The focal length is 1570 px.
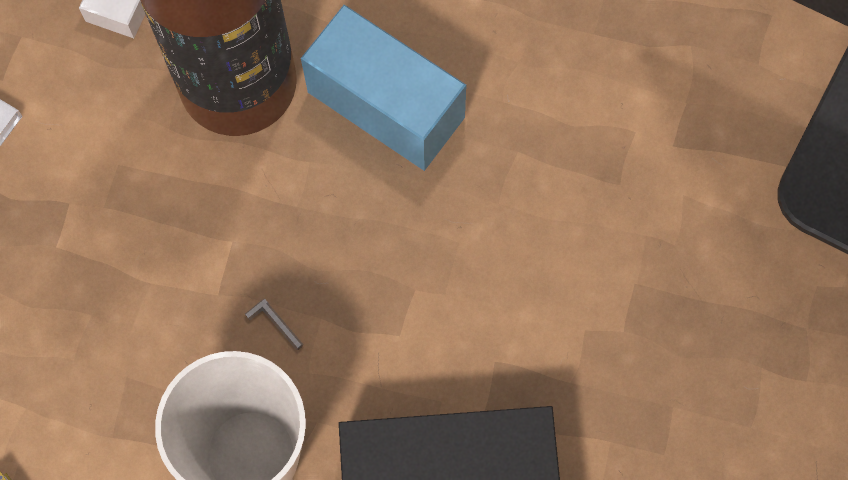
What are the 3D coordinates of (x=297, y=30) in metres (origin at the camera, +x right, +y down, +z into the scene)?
(-0.082, -0.136, 1.016)

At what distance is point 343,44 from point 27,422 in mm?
297

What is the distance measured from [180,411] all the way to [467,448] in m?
0.162

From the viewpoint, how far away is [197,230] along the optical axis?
976mm

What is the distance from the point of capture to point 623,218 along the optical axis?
3.203 ft

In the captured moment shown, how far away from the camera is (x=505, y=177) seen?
0.985m

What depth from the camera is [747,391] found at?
943mm

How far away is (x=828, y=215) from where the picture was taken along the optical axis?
96.5 cm

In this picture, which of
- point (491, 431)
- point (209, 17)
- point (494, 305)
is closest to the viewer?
point (209, 17)

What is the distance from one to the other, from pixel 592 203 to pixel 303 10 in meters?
0.227

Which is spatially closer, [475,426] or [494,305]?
[475,426]

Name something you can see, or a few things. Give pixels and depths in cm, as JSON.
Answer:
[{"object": "cup", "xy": [231, 420], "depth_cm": 93.7}]

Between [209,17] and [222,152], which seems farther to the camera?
[222,152]

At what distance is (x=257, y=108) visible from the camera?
0.962m

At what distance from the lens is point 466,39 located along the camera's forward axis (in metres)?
1.013

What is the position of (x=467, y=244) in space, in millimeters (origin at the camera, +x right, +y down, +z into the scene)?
(27, 3, 972)

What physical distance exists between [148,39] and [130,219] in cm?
12.3

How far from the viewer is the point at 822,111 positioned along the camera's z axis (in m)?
0.986
